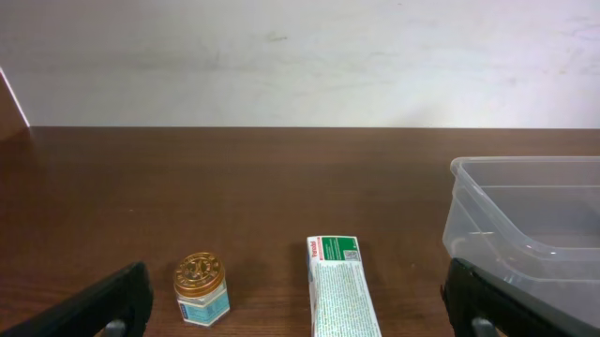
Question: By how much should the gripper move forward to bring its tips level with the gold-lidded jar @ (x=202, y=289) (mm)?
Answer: Approximately 99 mm.

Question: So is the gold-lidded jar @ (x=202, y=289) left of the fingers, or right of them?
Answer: Left, I think.

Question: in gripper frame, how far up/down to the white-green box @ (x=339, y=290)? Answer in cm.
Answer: The up/down move of the end effector in its own frame that lines it up with the white-green box @ (x=339, y=290) is 12.9 cm down.

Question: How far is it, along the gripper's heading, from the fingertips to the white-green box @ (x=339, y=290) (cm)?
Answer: 11.1 cm ahead.

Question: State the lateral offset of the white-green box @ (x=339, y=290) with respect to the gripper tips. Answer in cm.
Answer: Roughly 3.3 cm right for the white-green box @ (x=339, y=290).

